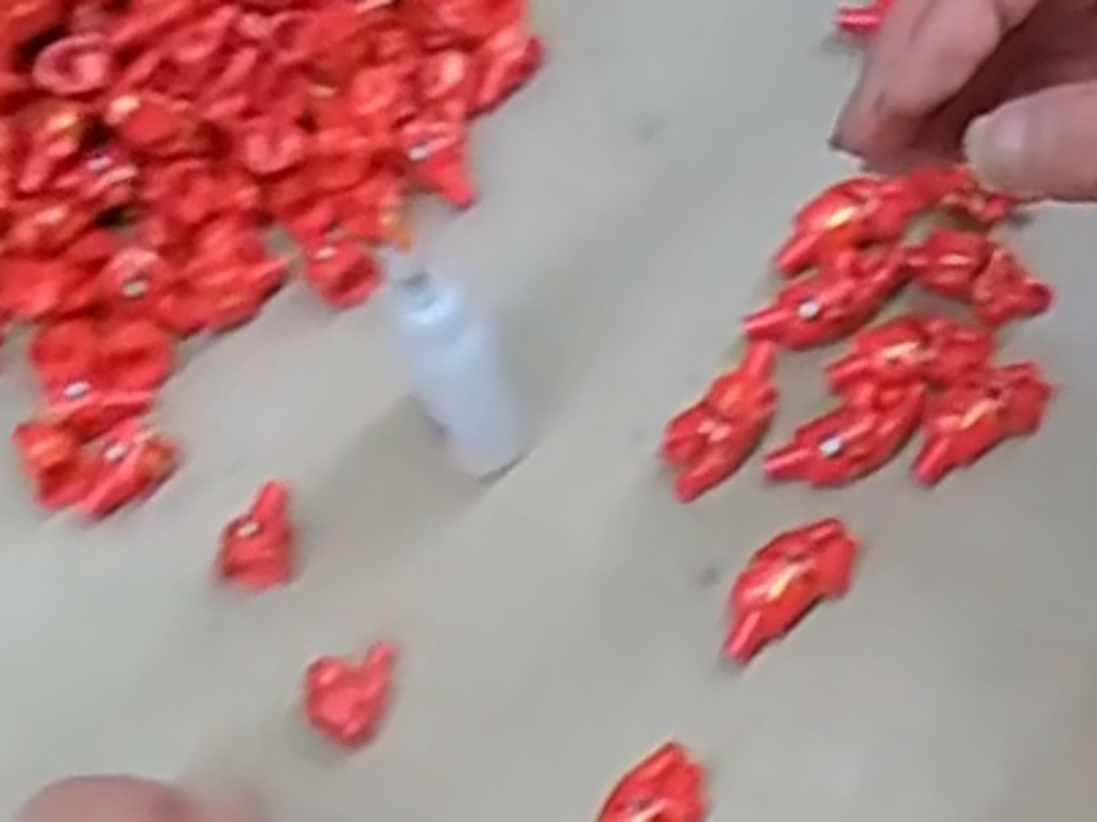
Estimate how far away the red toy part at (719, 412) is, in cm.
38.3
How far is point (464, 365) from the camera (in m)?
0.347
